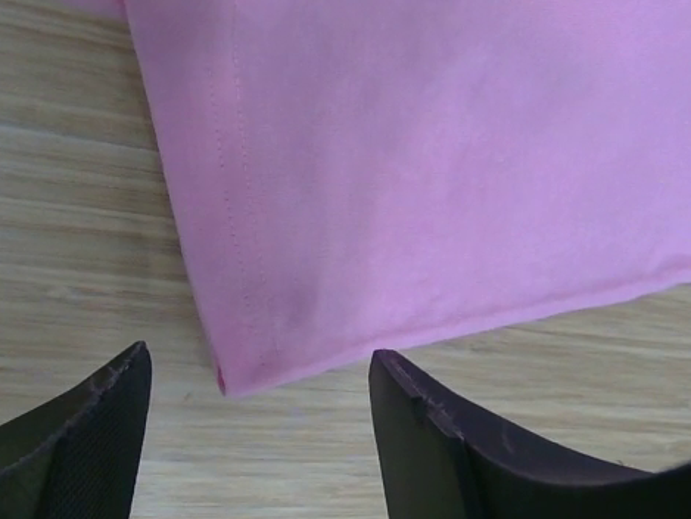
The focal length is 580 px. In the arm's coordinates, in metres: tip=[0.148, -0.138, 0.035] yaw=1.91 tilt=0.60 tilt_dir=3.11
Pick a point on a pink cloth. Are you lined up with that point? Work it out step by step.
Pink cloth: pixel (430, 137)
Spot straight below the gripper: (245, 328)
Offset right in the picture ≈ 0.053 m
Offset up in the picture ≈ 0.054 m
Picture right, in the arm's axes = (cos(yaw), sin(yaw)) = (cos(1.91), sin(1.91)) = (-0.333, 0.943)
Picture up, in the arm's axes = (-sin(yaw), cos(yaw)) = (-0.943, -0.333)
Move = offset right × picture right + offset up × picture up = 0.053 × (-0.333, 0.943) + 0.054 × (-0.943, -0.333) = (-0.069, 0.032) m
New position = tip + move = (0.148, -0.138) + (-0.069, 0.032) = (0.079, -0.106) m
Distance to move = √((-0.069)² + 0.032²) = 0.076 m
Lined up (within 0.02 m)? 0.076 ≥ 0.02, so no
